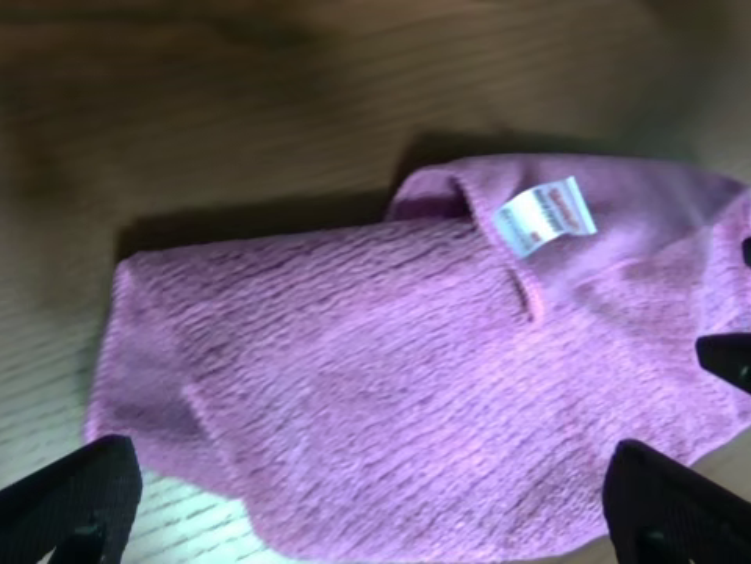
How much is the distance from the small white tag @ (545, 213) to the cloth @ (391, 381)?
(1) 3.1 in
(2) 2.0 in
1
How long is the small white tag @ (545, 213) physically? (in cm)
2.9 cm
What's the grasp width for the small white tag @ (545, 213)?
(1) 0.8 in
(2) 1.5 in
1
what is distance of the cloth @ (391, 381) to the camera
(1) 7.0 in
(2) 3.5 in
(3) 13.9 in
1
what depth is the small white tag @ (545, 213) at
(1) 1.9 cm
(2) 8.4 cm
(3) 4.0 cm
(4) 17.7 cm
4
